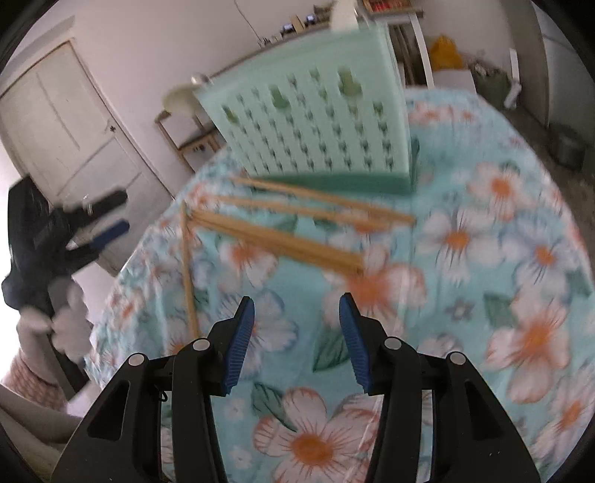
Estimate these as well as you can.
Let me know how far beyond point (230, 188) point (212, 173) sits along the viewing direction.
A: 2.1 inches
B: 6.9 inches
C: 3.8 inches
A: 2.1 inches
What's the depth of point (228, 308) in this frame?
A: 1.3 inches
B: 3.7 inches
C: 6.2 inches
D: 2.2 inches
C: 6.2 inches
Taking depth into account, what's the distance between point (142, 171) and point (228, 308)?
A: 72.8 inches
B: 33.3 inches
A: 72.8 inches
In the actual world, point (221, 257) is how far from point (230, 188)?
A: 2.9 inches
B: 4.3 inches
C: 1.9 inches
B: 4.3 inches
Can you tell me which is farther away, point (221, 257) or point (124, 261)?
A: point (124, 261)
B: point (221, 257)
A: point (124, 261)
